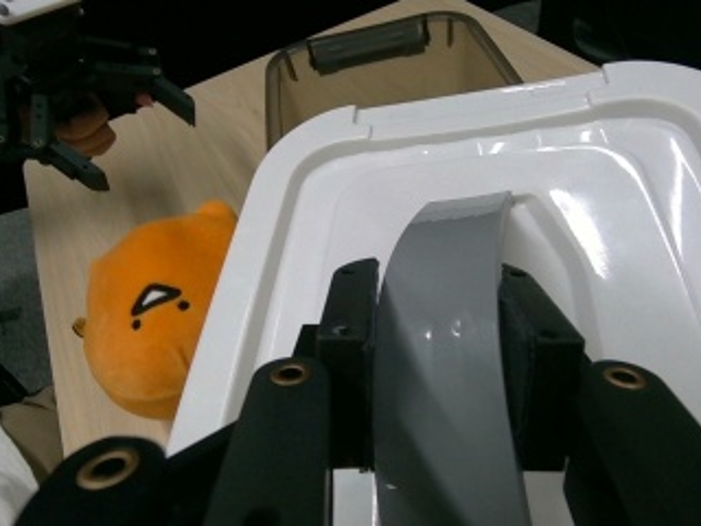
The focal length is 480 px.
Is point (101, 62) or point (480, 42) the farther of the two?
point (101, 62)

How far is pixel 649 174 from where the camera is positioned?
0.477 feet

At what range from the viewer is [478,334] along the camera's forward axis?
0.075 meters

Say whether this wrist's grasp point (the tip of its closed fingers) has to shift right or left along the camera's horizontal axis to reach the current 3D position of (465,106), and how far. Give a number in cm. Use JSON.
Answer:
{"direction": "right", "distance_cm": 2.8}

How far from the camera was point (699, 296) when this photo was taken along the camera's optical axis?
108 mm

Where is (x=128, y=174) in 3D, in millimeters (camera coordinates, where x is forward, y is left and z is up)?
(534, 242, 97)

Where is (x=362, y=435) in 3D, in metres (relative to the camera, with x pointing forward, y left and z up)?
(0.076, -0.002, -0.028)

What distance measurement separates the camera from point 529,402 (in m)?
0.070

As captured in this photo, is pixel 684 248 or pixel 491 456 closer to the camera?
pixel 491 456

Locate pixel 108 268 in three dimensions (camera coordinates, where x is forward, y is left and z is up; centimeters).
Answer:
(30.7, 15.1, -0.3)

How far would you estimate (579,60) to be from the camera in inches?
20.45

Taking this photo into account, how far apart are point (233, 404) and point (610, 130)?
0.502 ft

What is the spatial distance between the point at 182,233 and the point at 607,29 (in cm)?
181.5

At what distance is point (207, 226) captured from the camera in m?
0.324

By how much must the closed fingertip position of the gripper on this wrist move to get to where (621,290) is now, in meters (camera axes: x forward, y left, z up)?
(0.012, -0.057, 0.001)

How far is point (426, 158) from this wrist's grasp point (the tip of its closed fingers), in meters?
0.075

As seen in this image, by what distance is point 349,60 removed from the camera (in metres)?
0.389

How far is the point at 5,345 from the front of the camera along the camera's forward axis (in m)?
1.350

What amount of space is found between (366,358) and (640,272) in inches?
3.56

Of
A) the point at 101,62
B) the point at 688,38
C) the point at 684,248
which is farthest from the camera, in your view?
the point at 688,38

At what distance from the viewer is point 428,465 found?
2.75 inches

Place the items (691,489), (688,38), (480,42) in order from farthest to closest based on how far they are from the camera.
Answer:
(688,38), (480,42), (691,489)

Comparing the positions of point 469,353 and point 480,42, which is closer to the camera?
point 469,353

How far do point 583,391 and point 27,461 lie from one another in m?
0.499

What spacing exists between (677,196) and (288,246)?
12.1cm

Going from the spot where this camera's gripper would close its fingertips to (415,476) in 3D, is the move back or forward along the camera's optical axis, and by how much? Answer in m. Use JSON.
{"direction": "back", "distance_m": 0.041}

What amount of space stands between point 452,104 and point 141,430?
0.989 feet
